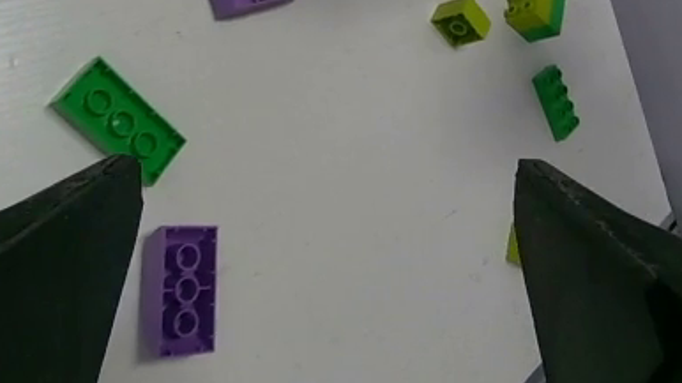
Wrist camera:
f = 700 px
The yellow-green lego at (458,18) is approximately 3.9 cm in width.
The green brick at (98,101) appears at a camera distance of 34.2 cm.
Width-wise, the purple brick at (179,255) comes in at 3.6 cm.
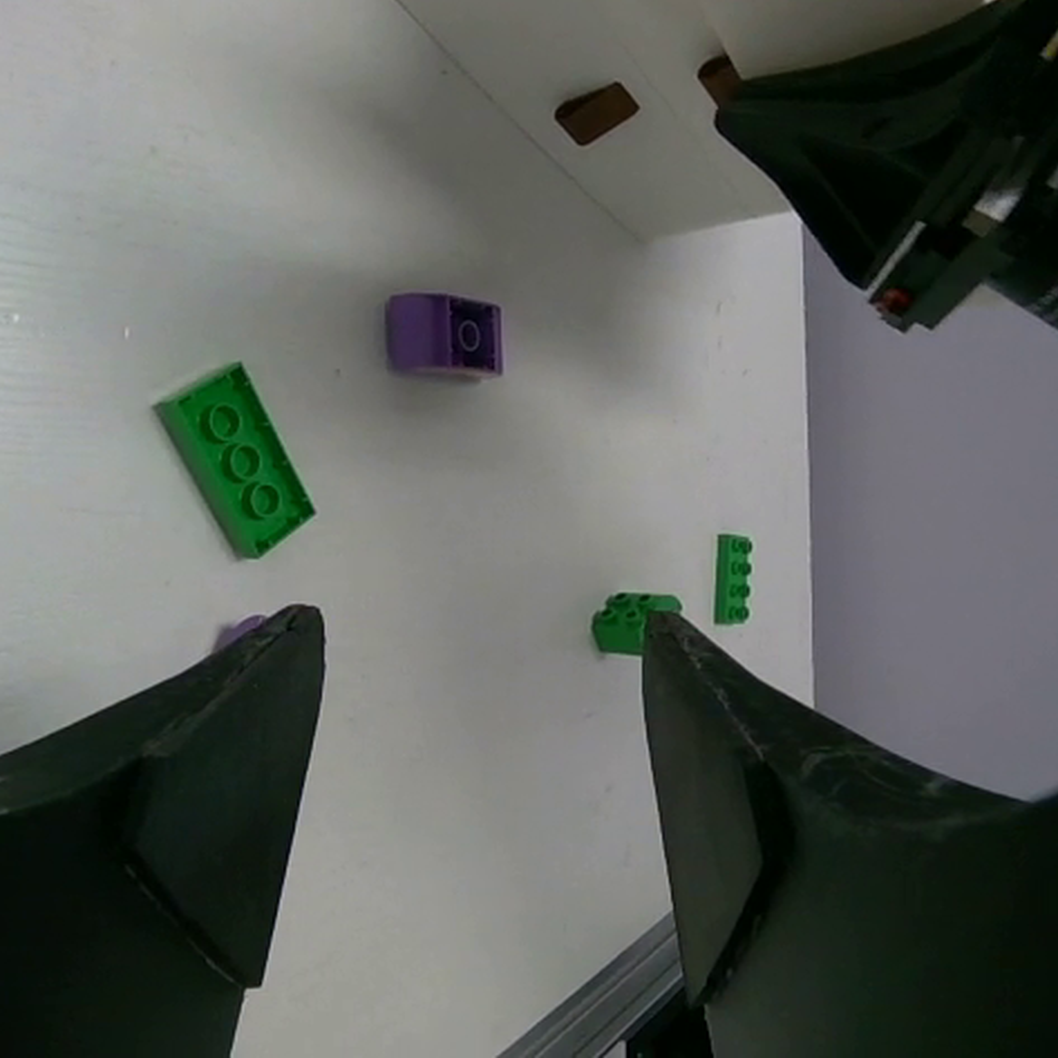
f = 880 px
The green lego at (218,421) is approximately 3.4 cm in width.
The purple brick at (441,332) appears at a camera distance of 37.4 cm.
